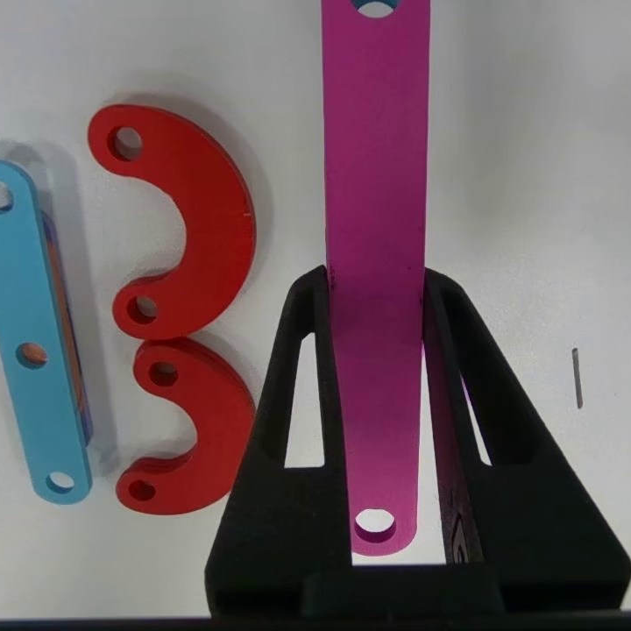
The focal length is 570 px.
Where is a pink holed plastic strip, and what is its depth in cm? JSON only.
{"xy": [373, 46], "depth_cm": 10.5}
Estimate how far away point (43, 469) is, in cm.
19.5
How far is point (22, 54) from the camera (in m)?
0.156
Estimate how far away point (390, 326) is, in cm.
12.3
